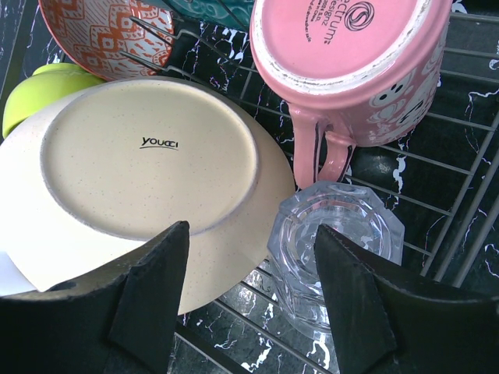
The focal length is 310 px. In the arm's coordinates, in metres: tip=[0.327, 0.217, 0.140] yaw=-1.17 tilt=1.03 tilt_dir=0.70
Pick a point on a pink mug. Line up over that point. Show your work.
Pink mug: at (352, 65)
Where the gripper would land: (318, 224)
Offset right in the image: about 0.053 m
Offset up in the image: about 0.067 m
Image right, in the arm's axes = (cos(yaw), sin(yaw)) = (cos(-1.17), sin(-1.17)) = (0.390, -0.921)
Image up, in the arm's axes = (-sin(yaw), cos(yaw)) = (0.921, 0.390)
Move = offset right * image right + offset up * image up = 0.053 * (0.390, -0.921) + 0.067 * (0.921, 0.390) = (0.082, -0.023) m
Goal = tip + move = (0.327, 0.217) + (0.082, -0.023) = (0.409, 0.194) m
Length of the move = sqrt(0.082^2 + (-0.023)^2) = 0.085 m
Lined up already (within 0.02 m)? 0.085 >= 0.02, so no
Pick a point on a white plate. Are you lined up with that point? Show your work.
White plate: at (125, 159)
Where the gripper would land: (318, 224)
Offset right in the image: about -0.086 m
Offset up in the image: about 0.043 m
Image right, in the arm's axes = (cos(yaw), sin(yaw)) = (cos(-1.17), sin(-1.17)) = (0.390, -0.921)
Image up, in the arm's axes = (-sin(yaw), cos(yaw)) = (0.921, 0.390)
Move = offset right * image right + offset up * image up = -0.086 * (0.390, -0.921) + 0.043 * (0.921, 0.390) = (0.006, 0.096) m
Goal = tip + move = (0.327, 0.217) + (0.006, 0.096) = (0.333, 0.313) m
Length of the move = sqrt(0.006^2 + 0.096^2) = 0.096 m
Lined up (within 0.02 m)? 0.096 >= 0.02, so no
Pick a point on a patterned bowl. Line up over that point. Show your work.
Patterned bowl: at (90, 29)
Where the gripper would land: (318, 224)
Offset right in the image: about -0.201 m
Offset up in the image: about 0.194 m
Image right, in the arm's axes = (cos(yaw), sin(yaw)) = (cos(-1.17), sin(-1.17)) = (0.390, -0.921)
Image up, in the arm's axes = (-sin(yaw), cos(yaw)) = (0.921, 0.390)
Move = offset right * image right + offset up * image up = -0.201 * (0.390, -0.921) + 0.194 * (0.921, 0.390) = (0.100, 0.261) m
Goal = tip + move = (0.327, 0.217) + (0.100, 0.261) = (0.427, 0.478) m
Length of the move = sqrt(0.100^2 + 0.261^2) = 0.280 m
Lined up already (within 0.02 m)? 0.280 >= 0.02, so no
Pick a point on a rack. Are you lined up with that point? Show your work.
Rack: at (442, 251)
Where the gripper would land: (318, 224)
Offset right in the image: about 0.092 m
Offset up in the image: about -0.021 m
Image right, in the arm's axes = (cos(yaw), sin(yaw)) = (cos(-1.17), sin(-1.17)) = (0.390, -0.921)
Image up, in the arm's axes = (-sin(yaw), cos(yaw)) = (0.921, 0.390)
Move = offset right * image right + offset up * image up = 0.092 * (0.390, -0.921) + (-0.021) * (0.921, 0.390) = (0.017, -0.093) m
Goal = tip + move = (0.327, 0.217) + (0.017, -0.093) = (0.344, 0.124) m
Length of the move = sqrt(0.017^2 + (-0.093)^2) = 0.095 m
Lined up (within 0.02 m)? 0.095 >= 0.02, so no
